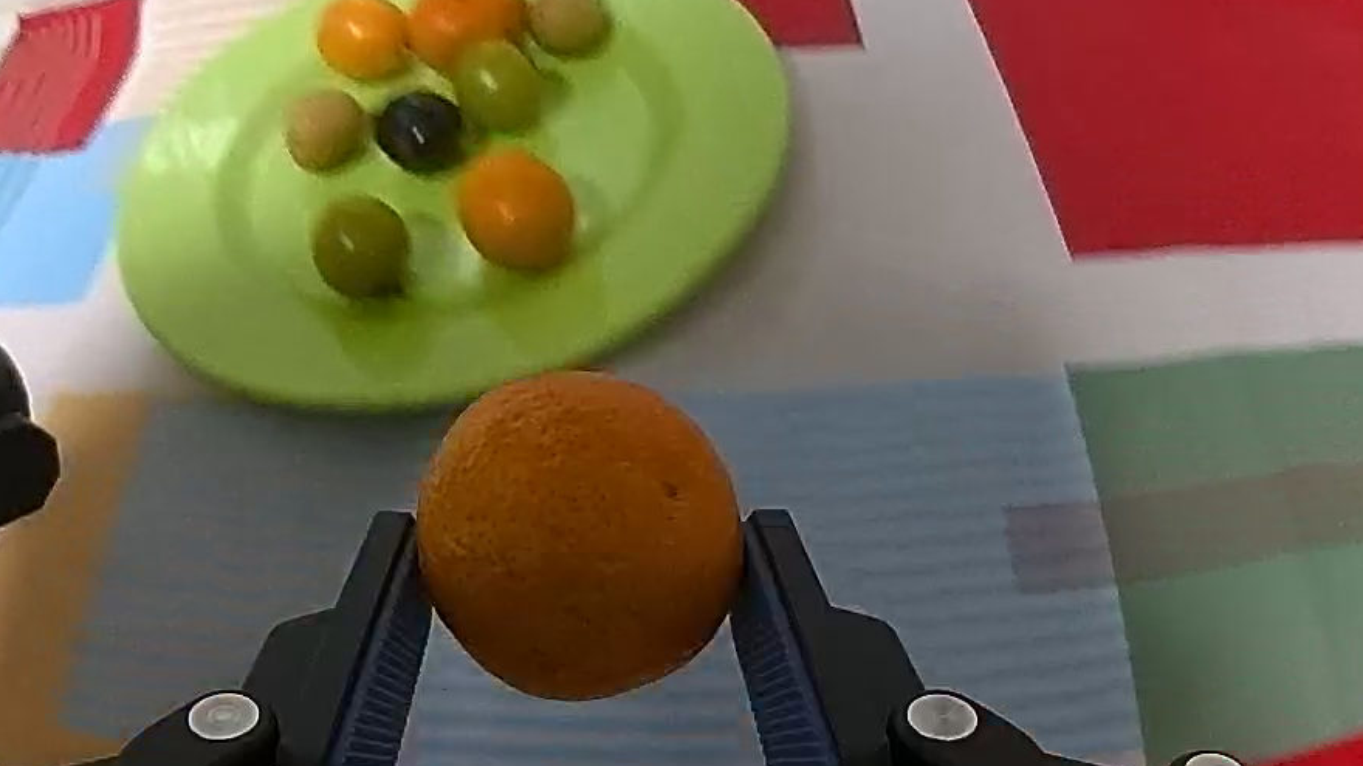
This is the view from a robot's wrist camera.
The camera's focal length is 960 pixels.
the orange at x=578, y=511 is the destination; in depth from the camera, the green plate at x=663, y=133 goes closer
Toward the green plate at x=663, y=133, the orange at x=578, y=511 must move in the image in this vertical direction: up.
